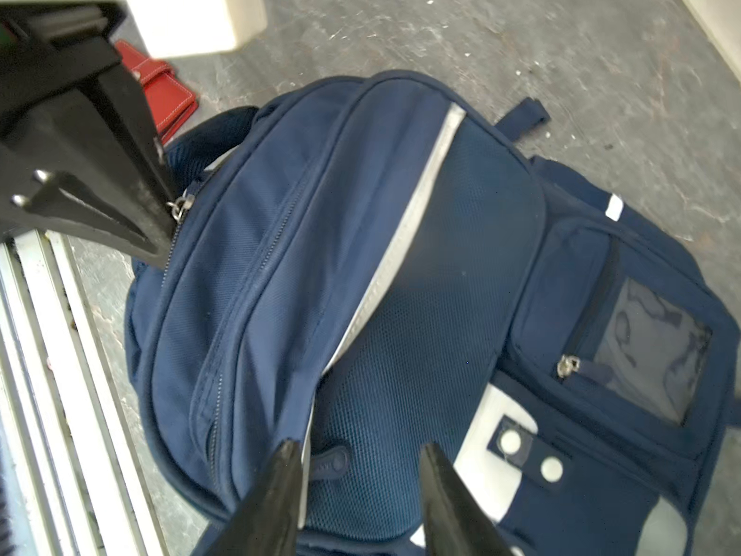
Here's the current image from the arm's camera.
> with the gripper stationary, does the bag at (405,290) need to move left to line up with it? Return a boolean.
true
> To end up at the bag at (405,290), should the metal zip slider at (568,364) be nudged left or right?
left
> Is the red wallet at (169,97) within reach for the gripper fingertips if they can only go 47 cm in a straight line? Return a boolean.
true
> Would moving the gripper ahead by 4.4 cm leave its fingertips short of the metal zip slider at (568,364)? Return a boolean.
true
> Is the bag at (405,290) a place that the red wallet at (169,97) reaches by moving closer to the camera or farther from the camera?
closer
> On screen, must the bag at (405,290) move down or up to reach the red wallet at (169,97)?
up
